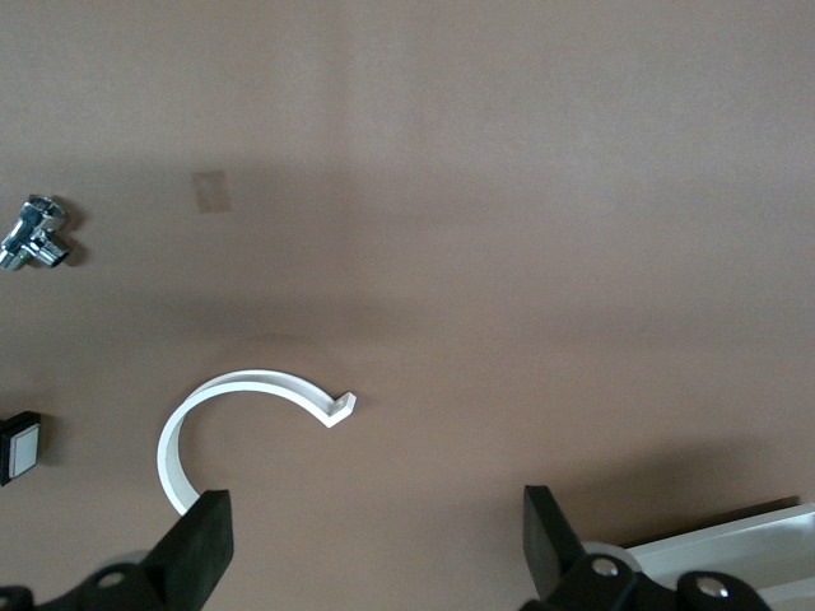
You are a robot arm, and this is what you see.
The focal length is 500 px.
tcp to the white curved plastic strip at pixel (x=289, y=387) along the approach axis, how far
[mm] Just the number. 229
left or right of the jaws: the white curved plastic strip at pixel (x=289, y=387) left
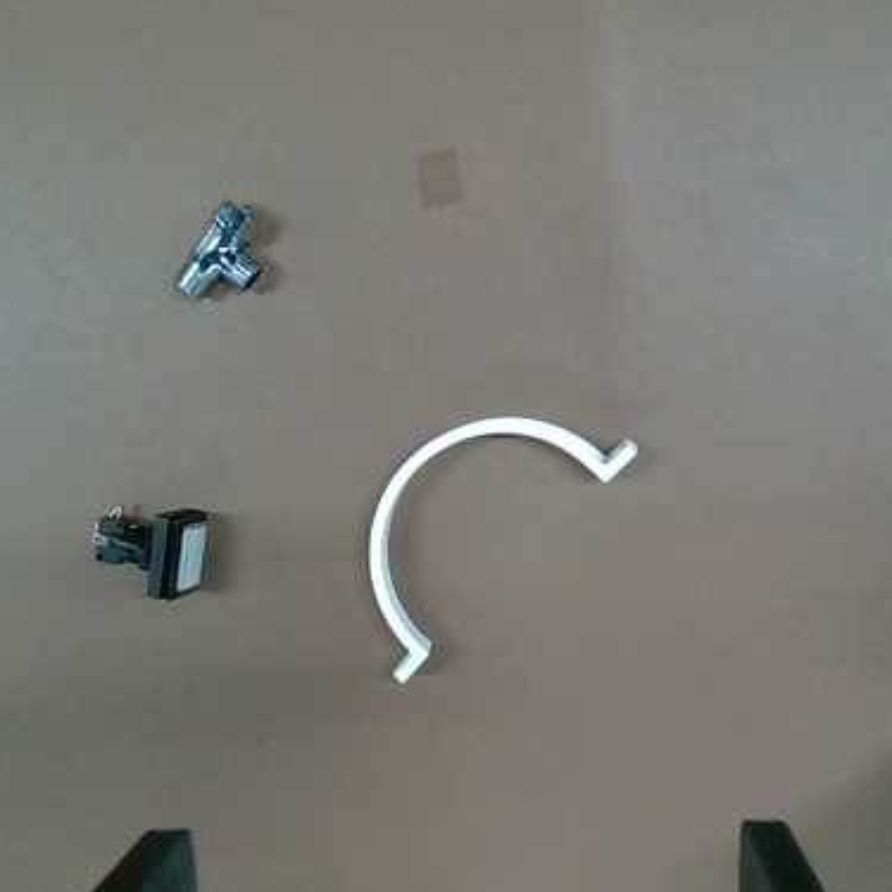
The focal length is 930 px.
tcp to the white curved clip at pixel (x=605, y=467) along the approach axis, how far
[mm] Just the number. 376
left or right of the jaws: the white curved clip at pixel (x=605, y=467) right
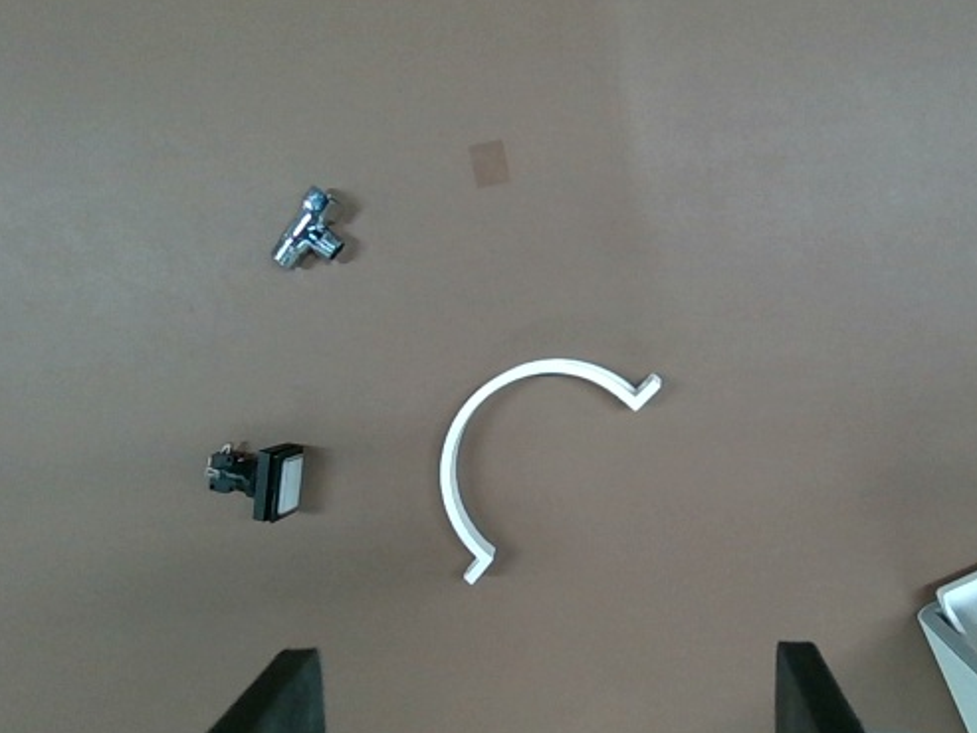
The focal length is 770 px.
tcp to the white curved plastic strip at pixel (x=637, y=397) along the approach axis, how far
[mm] Just the number. 375
left or right of the jaws: the white curved plastic strip at pixel (x=637, y=397) right
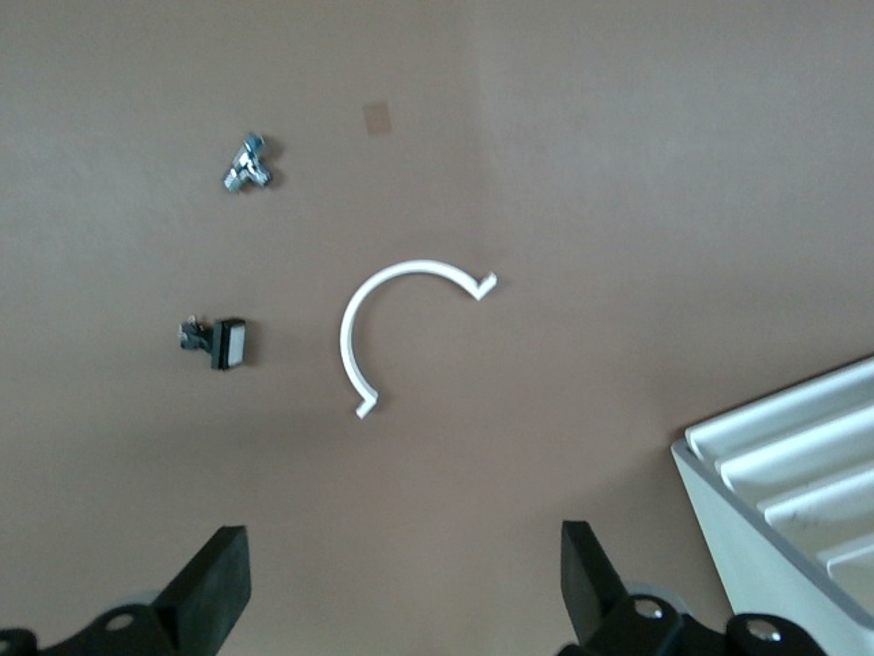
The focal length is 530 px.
tcp to the white curved plastic strip at pixel (x=478, y=290) along the approach axis, how far
[mm] Just the number. 365
left or right of the jaws: the white curved plastic strip at pixel (x=478, y=290) right
